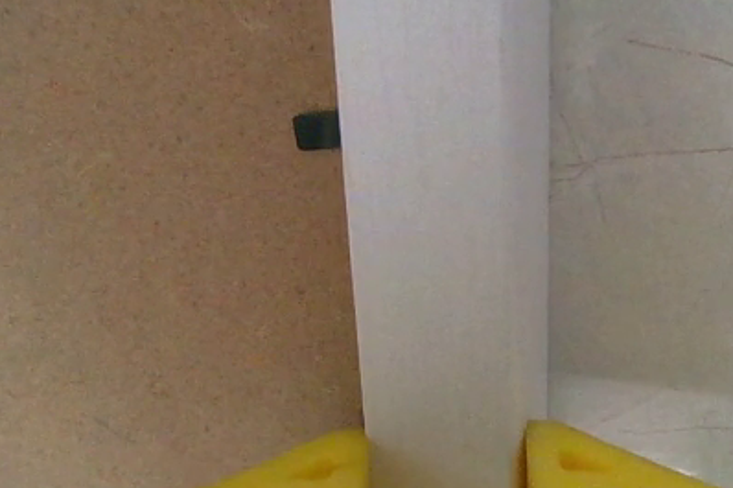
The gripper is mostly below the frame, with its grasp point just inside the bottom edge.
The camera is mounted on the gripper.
Input: Is the small black clip near [317, 131] higher or lower than the gripper's aim point in the wrist camera, and by what distance (centimeters)?
Output: up by 3.5 centimetres
Input: Is the small black clip near [317, 131] positioned to the left or right of the gripper in this frame?
Output: left
Input: How far is the small black clip near [317, 131] in front of your fingers, counting only the gripper's forward direction (centimeters)?
Output: 2.8 centimetres
